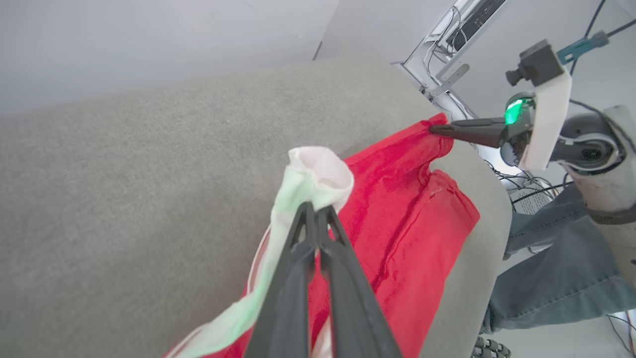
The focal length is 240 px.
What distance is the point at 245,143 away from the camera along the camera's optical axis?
29.6 cm

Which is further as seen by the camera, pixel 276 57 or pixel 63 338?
pixel 276 57

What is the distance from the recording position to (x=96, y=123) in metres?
0.246

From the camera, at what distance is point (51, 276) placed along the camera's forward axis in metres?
0.167

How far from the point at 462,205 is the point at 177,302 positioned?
16.12 inches

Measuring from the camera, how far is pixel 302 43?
0.536 metres

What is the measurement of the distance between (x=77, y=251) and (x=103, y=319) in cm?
5.6

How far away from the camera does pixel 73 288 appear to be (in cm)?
16.8

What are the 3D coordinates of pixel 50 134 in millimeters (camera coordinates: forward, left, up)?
(223, 253, 32)

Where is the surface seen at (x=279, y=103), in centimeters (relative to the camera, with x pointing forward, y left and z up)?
(36.3, 5.3, 9.6)

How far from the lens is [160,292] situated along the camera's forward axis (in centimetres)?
18.7

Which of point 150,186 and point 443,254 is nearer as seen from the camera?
point 150,186

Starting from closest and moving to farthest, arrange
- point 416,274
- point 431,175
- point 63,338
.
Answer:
point 63,338 < point 416,274 < point 431,175

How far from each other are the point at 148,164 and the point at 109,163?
32 millimetres

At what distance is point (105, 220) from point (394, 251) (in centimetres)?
29.0

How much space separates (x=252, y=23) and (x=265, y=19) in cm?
2.6

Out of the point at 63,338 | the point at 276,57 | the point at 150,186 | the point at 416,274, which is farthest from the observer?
the point at 276,57

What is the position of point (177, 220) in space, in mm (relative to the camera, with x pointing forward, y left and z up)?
(219, 124, -47)

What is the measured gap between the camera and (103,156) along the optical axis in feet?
0.751

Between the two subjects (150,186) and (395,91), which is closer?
(150,186)

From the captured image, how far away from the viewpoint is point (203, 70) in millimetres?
447

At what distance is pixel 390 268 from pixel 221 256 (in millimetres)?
184

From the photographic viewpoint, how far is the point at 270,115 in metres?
0.340
